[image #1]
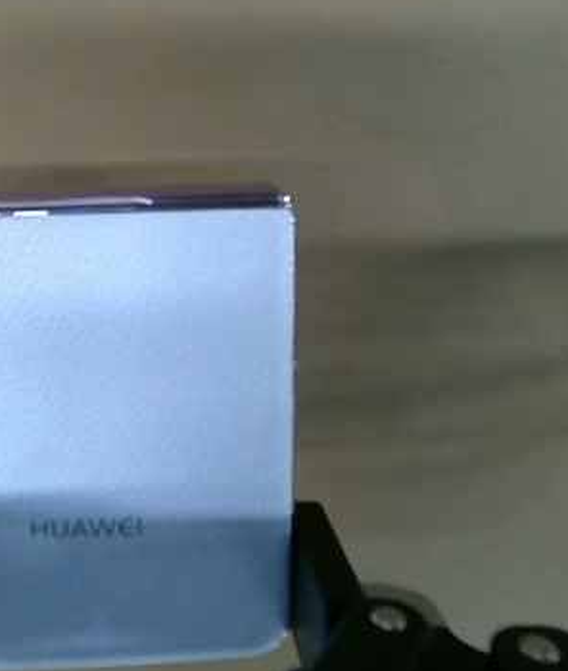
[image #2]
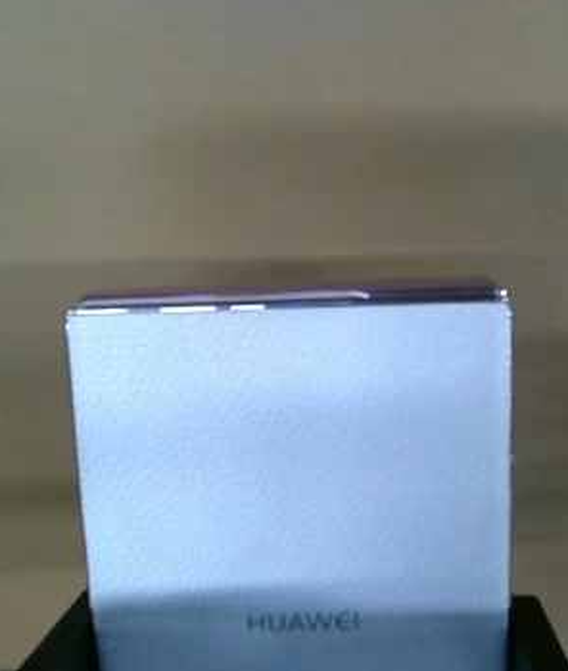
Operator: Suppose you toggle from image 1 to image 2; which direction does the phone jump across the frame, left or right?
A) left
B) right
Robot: B
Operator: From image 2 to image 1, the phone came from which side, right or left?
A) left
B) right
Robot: B
